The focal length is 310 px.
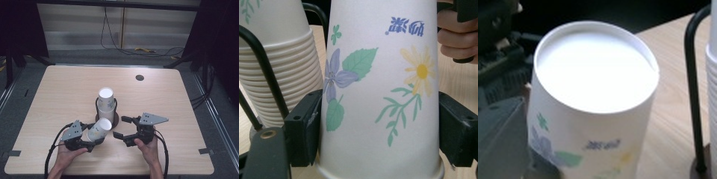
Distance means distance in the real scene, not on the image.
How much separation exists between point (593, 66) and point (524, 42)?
0.11m

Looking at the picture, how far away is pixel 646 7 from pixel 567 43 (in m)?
0.69

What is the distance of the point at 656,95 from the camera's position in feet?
1.19

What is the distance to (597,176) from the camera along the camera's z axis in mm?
145

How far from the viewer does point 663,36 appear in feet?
1.69

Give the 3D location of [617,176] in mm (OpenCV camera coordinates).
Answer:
(10, 43, 151)

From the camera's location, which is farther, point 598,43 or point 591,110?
point 598,43

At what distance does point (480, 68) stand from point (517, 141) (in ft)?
0.43

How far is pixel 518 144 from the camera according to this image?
85 millimetres

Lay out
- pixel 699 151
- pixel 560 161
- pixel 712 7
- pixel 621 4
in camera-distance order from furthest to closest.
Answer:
1. pixel 621 4
2. pixel 699 151
3. pixel 712 7
4. pixel 560 161

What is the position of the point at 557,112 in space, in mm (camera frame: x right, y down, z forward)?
(-16, 9, 124)

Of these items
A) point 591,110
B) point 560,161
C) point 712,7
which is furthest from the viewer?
point 712,7

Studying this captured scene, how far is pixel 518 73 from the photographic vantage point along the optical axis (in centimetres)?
21.7

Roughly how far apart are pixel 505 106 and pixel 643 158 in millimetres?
207

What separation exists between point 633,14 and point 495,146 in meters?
0.75

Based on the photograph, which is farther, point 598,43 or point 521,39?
point 521,39

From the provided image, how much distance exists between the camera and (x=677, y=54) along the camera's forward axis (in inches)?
17.38

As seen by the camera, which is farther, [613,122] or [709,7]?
[709,7]

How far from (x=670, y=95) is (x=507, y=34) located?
0.20 m

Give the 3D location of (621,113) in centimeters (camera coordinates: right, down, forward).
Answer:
(1.0, 0.9, 12.0)

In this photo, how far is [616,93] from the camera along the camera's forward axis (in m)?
0.13

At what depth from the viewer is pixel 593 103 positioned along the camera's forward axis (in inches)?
4.76

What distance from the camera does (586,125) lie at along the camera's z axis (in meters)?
0.12
